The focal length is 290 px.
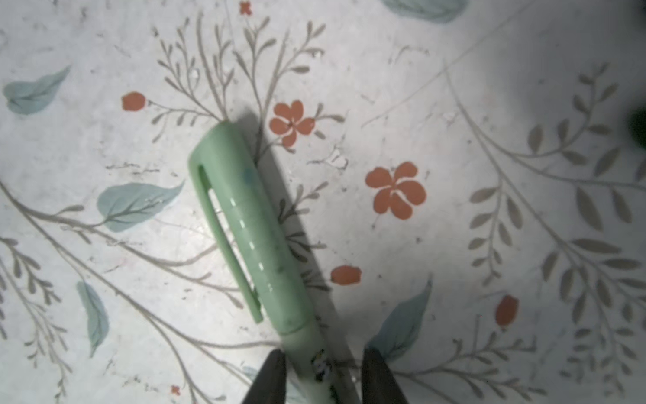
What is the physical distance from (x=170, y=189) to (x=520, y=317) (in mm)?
114

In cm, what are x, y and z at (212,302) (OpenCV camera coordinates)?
(-3.7, 3.1, 9.9)

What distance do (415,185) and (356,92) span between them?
0.030 m

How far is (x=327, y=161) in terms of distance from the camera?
8.6 cm

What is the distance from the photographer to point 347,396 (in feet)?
0.314

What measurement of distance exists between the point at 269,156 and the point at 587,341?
10.8cm

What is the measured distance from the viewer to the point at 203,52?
3.38 inches

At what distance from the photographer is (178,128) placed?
3.56 inches

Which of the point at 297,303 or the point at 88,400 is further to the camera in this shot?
the point at 88,400

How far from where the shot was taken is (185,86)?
8.8 centimetres

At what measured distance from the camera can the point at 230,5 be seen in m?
0.083

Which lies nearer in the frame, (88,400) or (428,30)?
(428,30)

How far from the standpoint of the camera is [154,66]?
88 mm

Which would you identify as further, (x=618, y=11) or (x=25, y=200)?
(x=25, y=200)

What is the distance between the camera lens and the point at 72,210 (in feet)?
0.328

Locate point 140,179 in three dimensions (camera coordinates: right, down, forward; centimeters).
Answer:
(-5.9, -0.7, 9.5)

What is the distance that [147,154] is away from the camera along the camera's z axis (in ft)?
0.305

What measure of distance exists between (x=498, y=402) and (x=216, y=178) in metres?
0.108

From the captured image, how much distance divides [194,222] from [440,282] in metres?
0.079

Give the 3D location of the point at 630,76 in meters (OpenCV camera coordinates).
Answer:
(0.079, -0.030, 0.073)

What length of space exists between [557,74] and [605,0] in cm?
1.9
